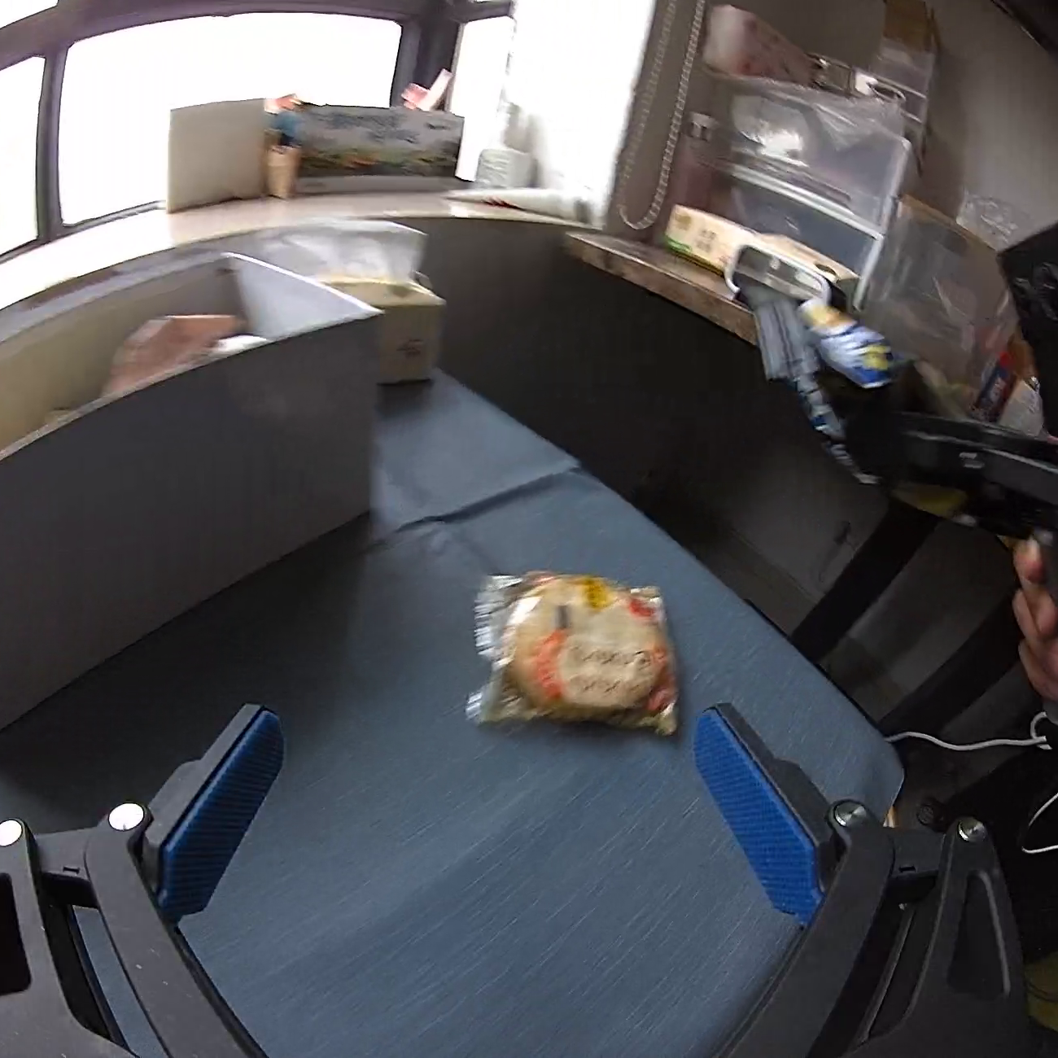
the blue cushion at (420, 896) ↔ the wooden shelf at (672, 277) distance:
23.1 inches
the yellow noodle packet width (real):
3.8 inches
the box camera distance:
6.0 inches
